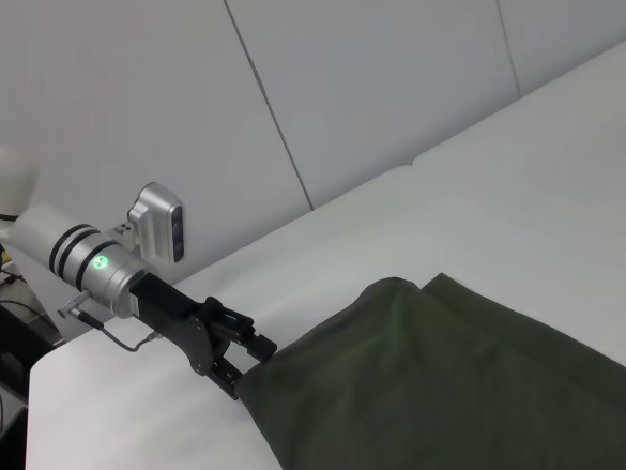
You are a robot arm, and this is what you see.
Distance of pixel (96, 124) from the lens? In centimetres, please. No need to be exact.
85 cm
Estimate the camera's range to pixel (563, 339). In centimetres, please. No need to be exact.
49 cm
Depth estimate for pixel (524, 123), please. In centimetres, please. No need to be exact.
92 cm
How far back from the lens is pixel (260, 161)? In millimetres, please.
930 mm
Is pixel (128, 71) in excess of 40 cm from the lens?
yep
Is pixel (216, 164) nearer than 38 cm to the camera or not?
nope
